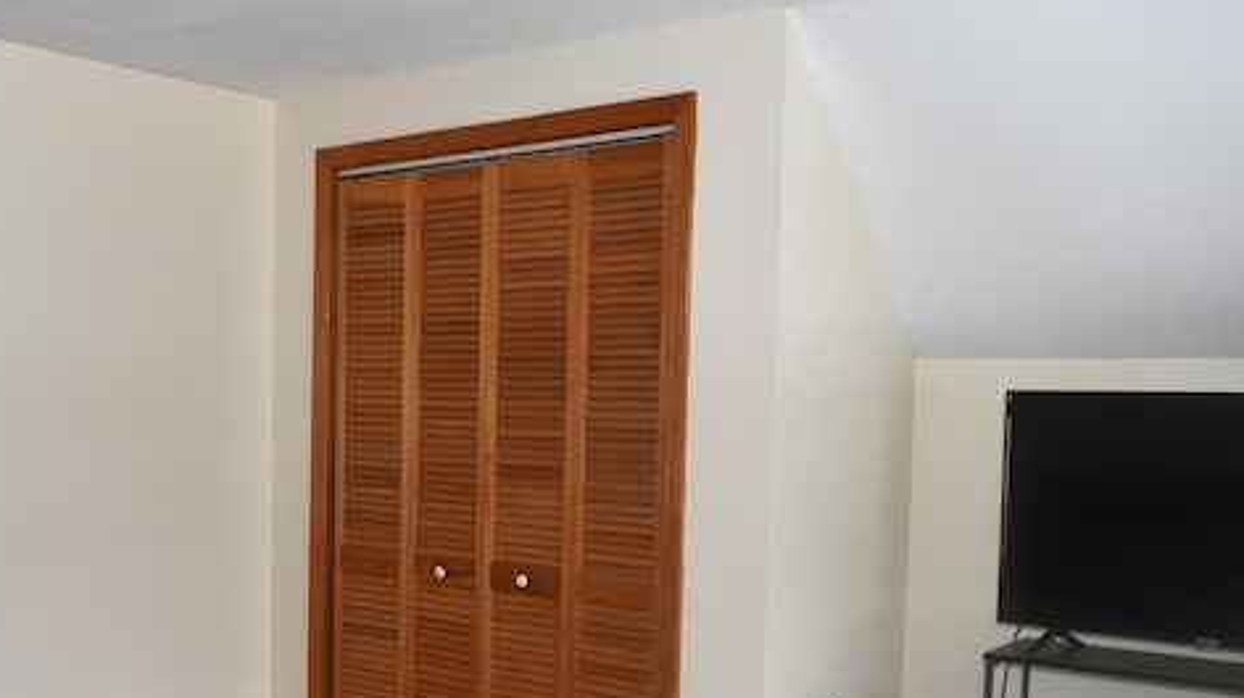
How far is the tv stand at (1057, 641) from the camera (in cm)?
349.1
